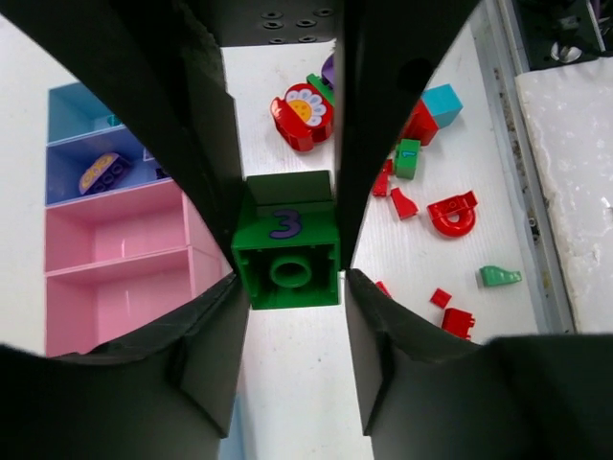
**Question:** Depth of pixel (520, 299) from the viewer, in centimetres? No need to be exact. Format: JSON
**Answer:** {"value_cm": 37}

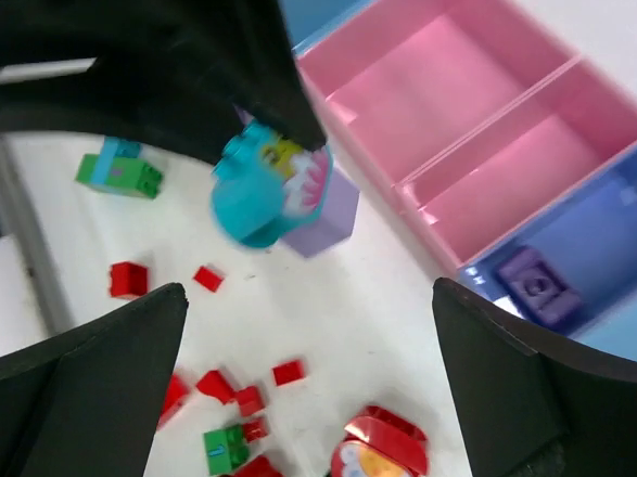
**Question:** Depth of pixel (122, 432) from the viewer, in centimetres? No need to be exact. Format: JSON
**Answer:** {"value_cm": 10}

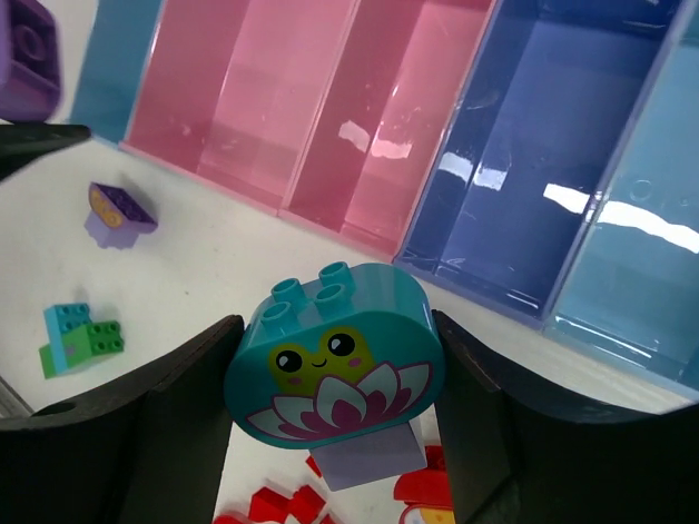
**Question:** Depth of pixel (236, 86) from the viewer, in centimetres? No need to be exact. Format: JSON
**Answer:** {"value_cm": 36}

